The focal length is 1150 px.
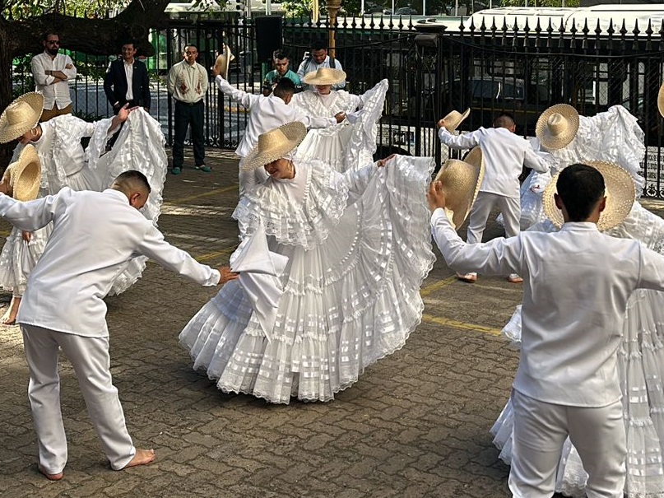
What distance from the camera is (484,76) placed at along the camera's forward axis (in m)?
15.3

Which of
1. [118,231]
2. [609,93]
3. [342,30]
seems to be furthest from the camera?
[342,30]

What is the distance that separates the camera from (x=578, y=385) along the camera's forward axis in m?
4.56

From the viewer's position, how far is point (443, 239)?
16.2ft

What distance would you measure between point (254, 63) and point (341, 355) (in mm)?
13484

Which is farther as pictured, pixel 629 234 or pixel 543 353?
pixel 629 234

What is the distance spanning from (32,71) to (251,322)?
886 centimetres

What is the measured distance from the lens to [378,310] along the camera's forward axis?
23.1ft

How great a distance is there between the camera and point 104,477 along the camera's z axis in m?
6.10

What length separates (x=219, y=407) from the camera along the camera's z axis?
281 inches

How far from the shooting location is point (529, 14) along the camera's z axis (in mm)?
16756

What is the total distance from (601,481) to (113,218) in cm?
267

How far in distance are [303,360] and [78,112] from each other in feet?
44.8

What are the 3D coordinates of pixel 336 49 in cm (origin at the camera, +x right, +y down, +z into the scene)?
(7, -285, 1642)

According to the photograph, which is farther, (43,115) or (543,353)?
(43,115)

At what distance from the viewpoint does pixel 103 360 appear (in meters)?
5.88

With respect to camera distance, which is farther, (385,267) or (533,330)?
(385,267)

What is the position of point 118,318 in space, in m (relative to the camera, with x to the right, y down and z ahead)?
(-1.70, 0.55, 9.15)

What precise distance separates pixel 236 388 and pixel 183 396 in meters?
0.46

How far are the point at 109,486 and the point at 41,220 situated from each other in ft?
4.71

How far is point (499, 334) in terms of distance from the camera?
8722 millimetres

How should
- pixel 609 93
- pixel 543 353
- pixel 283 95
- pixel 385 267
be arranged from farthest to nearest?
1. pixel 609 93
2. pixel 283 95
3. pixel 385 267
4. pixel 543 353

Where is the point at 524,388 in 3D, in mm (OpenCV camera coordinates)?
(787, 568, 4685)
